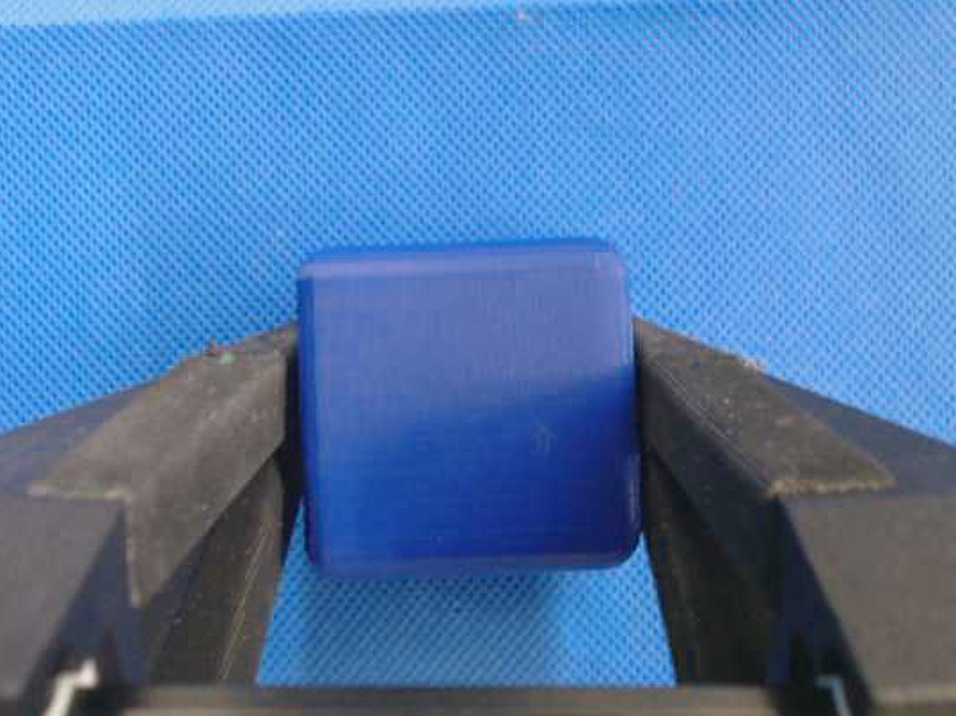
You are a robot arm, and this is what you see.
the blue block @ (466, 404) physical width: 1.6in.
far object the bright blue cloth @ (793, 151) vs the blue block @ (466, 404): The bright blue cloth.
